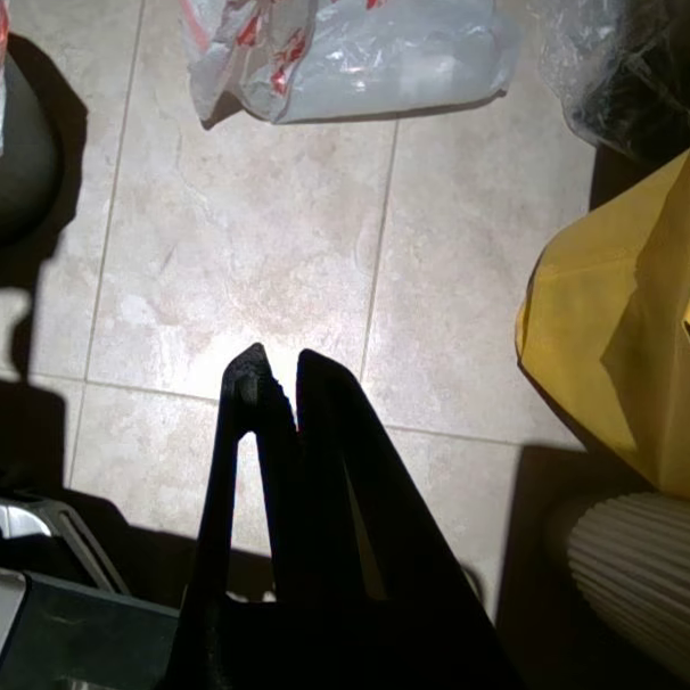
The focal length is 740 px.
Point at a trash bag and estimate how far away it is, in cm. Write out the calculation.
Position in the image: (320, 54)
Edges: (189, 56), (516, 56)
Size in pixels = 516 - 189 = 327 px
True size ≈ 32.8 cm
Depth = focal length * true size / size in pixels = 740 * 32.8 / 327 = 74.2 cm
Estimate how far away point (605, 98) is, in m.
0.752
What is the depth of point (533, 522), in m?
0.786
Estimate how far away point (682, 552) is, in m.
0.517
